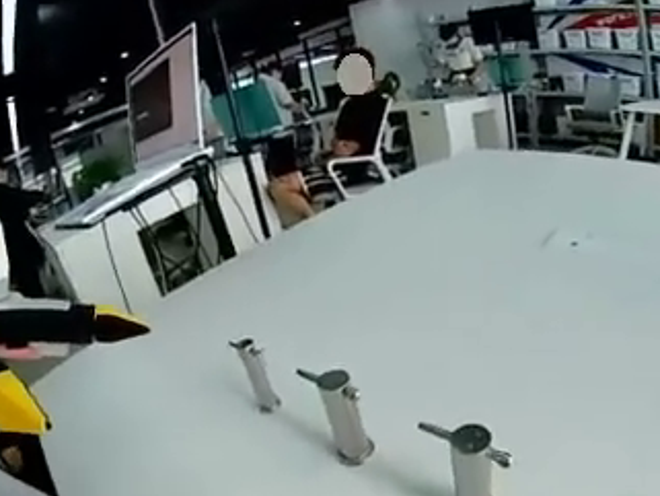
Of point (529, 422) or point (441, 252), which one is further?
point (441, 252)

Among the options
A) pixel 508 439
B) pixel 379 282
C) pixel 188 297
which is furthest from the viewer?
pixel 188 297

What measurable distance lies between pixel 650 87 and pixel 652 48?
1.553ft

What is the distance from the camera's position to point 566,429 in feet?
0.771

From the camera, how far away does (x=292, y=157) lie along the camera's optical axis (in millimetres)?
2428

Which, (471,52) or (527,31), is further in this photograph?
(471,52)

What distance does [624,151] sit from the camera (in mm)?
2526

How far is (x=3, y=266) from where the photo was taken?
0.261 meters

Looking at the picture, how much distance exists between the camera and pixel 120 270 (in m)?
1.944

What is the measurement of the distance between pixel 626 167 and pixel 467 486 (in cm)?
89.5

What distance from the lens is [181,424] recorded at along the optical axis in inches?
13.23

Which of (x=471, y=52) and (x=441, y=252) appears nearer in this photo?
(x=441, y=252)

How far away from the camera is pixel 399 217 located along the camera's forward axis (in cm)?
71.7

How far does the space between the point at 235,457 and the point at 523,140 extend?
17.270 ft

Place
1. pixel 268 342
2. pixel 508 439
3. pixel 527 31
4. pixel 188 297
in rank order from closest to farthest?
pixel 508 439 → pixel 268 342 → pixel 188 297 → pixel 527 31

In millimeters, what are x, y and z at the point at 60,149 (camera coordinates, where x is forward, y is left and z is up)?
(4424, 3178, 1347)

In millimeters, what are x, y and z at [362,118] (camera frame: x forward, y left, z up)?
(2495, -183, 771)

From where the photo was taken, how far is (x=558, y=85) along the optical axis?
14.775 feet

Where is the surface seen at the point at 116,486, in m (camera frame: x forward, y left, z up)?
(0.279, 0.176, -0.179)

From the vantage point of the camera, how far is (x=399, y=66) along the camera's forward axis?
5.566m

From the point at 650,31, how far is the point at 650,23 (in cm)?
10.7

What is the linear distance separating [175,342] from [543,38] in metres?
5.529

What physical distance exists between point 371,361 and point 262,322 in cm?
16.1
